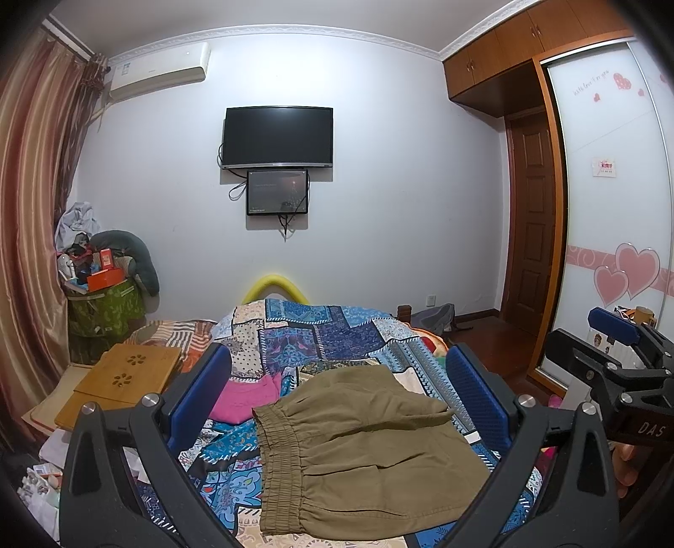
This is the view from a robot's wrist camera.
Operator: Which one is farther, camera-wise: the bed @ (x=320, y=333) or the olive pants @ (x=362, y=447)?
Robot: the bed
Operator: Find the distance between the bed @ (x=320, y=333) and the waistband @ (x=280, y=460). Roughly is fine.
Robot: 0.6 m
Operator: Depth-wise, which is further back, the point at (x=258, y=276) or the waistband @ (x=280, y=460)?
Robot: the point at (x=258, y=276)
